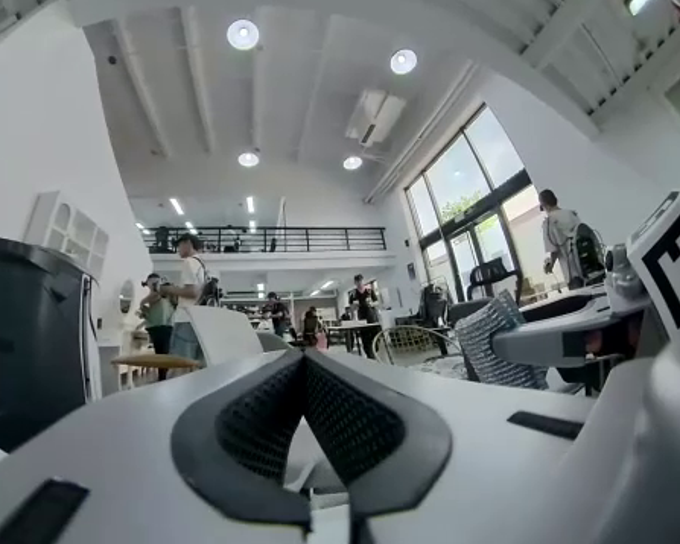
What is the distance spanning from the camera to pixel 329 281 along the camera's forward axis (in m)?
7.470

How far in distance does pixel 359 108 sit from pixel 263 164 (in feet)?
11.456

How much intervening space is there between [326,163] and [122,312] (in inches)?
259.67

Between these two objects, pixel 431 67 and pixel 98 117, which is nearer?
pixel 98 117

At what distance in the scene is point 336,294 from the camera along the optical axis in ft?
25.700

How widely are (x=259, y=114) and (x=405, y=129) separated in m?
3.823

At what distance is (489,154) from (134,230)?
655.0 cm

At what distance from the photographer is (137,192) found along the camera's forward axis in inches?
190.60

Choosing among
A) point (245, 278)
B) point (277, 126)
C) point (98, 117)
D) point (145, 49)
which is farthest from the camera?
point (245, 278)

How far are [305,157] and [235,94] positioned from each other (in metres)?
2.778

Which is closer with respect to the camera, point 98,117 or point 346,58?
point 98,117

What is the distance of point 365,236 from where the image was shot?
7.121 metres

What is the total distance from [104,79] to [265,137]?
4441 mm

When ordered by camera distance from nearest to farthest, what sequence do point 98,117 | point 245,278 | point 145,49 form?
point 98,117 → point 145,49 → point 245,278

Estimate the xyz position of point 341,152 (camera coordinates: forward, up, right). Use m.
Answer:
(6.443, 3.608, 0.136)

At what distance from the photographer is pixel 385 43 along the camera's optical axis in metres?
3.388

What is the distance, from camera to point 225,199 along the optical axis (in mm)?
6148

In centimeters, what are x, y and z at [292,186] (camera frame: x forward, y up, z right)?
(658.2, 262.3, -140.1)

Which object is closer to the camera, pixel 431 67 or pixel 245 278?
pixel 431 67

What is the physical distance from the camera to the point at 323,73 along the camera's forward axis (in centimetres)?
395.7

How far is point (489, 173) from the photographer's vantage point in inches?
159.48

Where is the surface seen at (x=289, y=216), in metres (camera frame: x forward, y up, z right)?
(6.486, 1.623, -1.455)

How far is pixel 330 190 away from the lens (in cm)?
699.6
